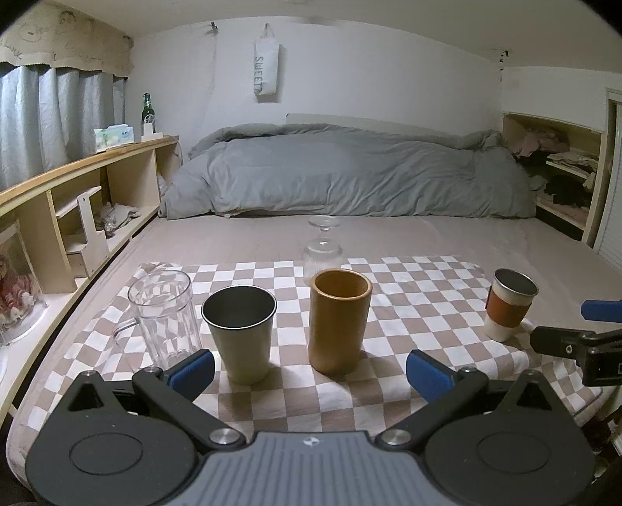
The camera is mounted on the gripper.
- steel cup visible? Return a boolean.
- true
- checkered cloth visible? Return a boolean.
- true
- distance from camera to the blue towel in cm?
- I can't spot any blue towel.
- Locate the bottle with one point.
- (x=148, y=113)
- In the actual world, the spot at pixel (x=424, y=227) is how far from the spot at pixel (x=467, y=129) in cm?
- 94.1 cm
- Point to a brown wooden cup.
- (x=339, y=319)
- The spot at pixel (x=234, y=234) is how far from the camera in cm?
- 94.1 cm
